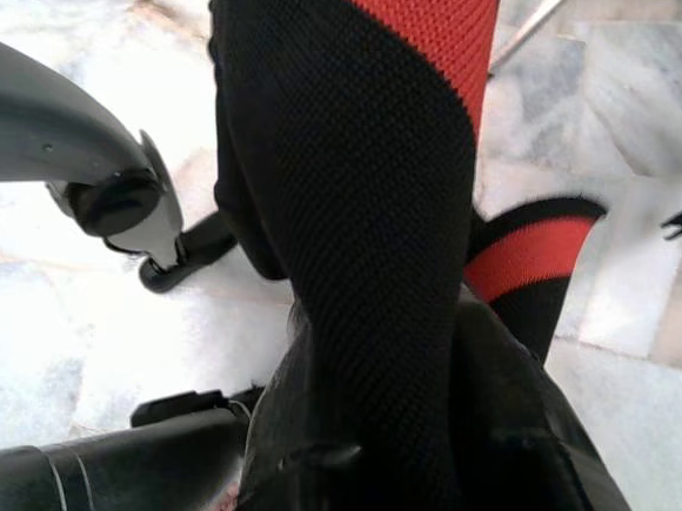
Out of the point at (156, 49) and the point at (637, 309), which is closer in?
The point at (637, 309)
what depth is the point at (46, 479) at
Report lengths in cm.
Approx. 23.8 cm
depth of the point at (79, 293)
Report lengths in cm.
Approx. 80.7 cm
Does the point at (115, 167) sit beyond the 50 cm mark from the camera? Write 1 for yes and 0 for no.
0
Using depth, how far is the point at (156, 49) from the point at (79, 293) (cm)?
Approx. 46.4 cm
Measure the straight-line distance from the point at (46, 479) to the point at (118, 71). Report lengths in cm.
Approx. 82.4 cm
